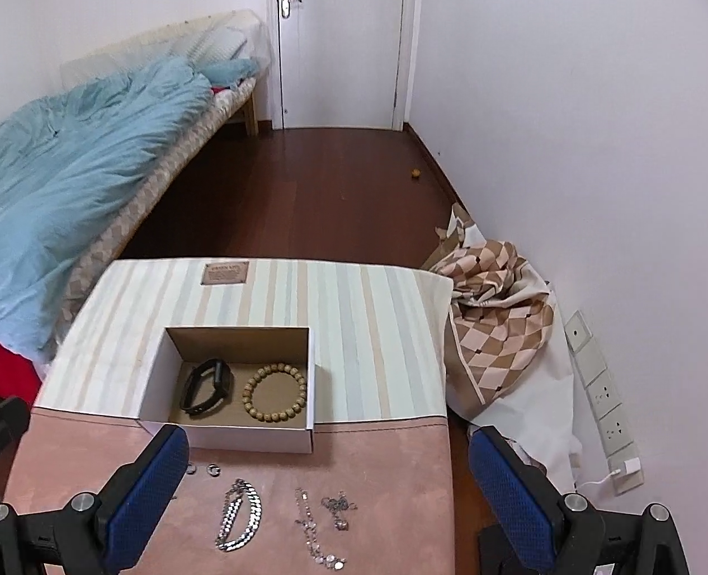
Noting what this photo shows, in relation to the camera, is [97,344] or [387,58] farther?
[387,58]

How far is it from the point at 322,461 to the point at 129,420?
9.61 inches

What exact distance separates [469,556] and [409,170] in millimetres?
1799

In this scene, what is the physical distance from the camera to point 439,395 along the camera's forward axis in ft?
1.31

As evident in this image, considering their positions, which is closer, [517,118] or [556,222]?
[556,222]

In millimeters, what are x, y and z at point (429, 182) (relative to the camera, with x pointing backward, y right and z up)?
(-1776, 406, 572)

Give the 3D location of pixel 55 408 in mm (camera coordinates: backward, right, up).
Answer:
(-323, -413, -154)

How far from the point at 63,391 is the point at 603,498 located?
1.04 m

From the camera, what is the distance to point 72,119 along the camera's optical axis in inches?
48.01

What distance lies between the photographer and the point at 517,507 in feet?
0.23

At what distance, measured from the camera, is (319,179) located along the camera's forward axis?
1712 mm

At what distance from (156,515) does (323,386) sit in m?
0.34

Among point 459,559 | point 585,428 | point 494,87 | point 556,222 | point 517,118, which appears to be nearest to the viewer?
point 459,559

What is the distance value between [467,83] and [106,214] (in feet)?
4.69

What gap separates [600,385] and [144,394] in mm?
844

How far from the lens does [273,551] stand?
0.837ft

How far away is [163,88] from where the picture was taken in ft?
3.69

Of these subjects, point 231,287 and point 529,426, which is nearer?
point 231,287

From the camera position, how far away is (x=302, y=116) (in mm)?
2245

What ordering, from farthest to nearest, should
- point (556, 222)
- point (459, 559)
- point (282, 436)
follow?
point (556, 222), point (459, 559), point (282, 436)

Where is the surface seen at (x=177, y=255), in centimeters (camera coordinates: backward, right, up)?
(-124.2, -69.5, 14.4)

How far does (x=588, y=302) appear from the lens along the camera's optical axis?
0.69 meters

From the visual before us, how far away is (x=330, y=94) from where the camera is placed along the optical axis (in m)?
2.14
